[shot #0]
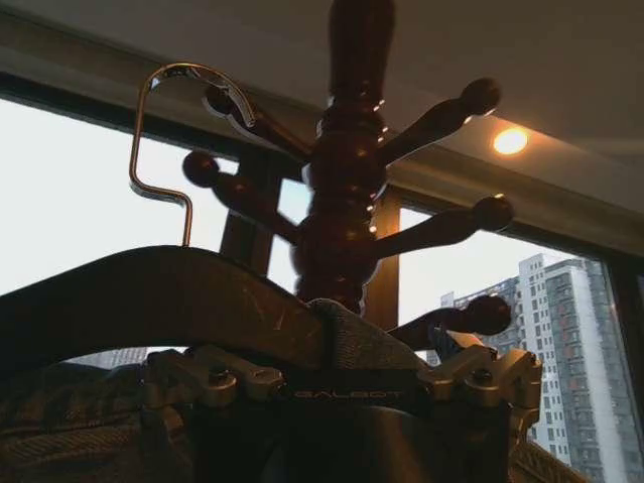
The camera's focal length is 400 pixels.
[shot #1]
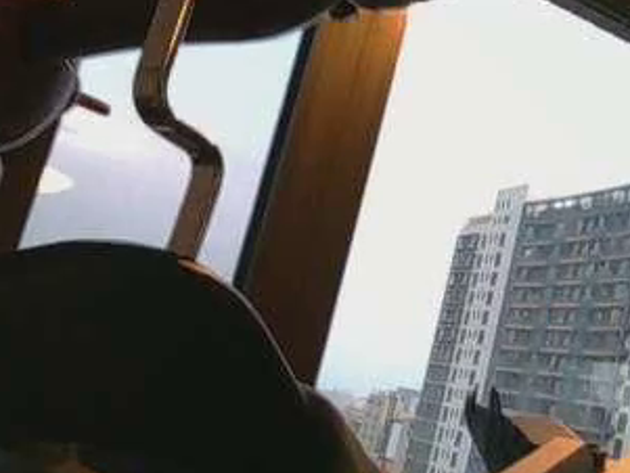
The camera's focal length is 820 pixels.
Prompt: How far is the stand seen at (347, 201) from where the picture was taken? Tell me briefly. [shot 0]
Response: Around 0.36 m.

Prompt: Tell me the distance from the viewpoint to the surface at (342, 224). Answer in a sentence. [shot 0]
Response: Its depth is about 0.34 m.

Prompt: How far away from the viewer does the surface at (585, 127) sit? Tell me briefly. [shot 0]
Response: Around 1.28 m.

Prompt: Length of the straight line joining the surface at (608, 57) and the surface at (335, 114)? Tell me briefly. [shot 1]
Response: roughly 0.67 m

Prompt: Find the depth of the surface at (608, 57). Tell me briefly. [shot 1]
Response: About 1.71 m from the camera.

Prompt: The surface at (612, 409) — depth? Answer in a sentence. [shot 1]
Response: I'd estimate 1.66 m.

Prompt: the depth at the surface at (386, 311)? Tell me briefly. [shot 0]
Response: 1.45 m.

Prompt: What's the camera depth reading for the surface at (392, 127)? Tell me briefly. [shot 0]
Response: 1.42 m or so.

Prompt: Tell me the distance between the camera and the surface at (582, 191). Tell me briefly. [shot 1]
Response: Approximately 1.66 m.

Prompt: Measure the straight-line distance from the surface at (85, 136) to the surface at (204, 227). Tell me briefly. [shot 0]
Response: ~0.54 m

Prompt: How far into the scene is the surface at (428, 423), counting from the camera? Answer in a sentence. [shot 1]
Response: It's about 1.46 m away.

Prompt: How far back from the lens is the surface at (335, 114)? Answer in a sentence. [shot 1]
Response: Its depth is about 1.37 m.

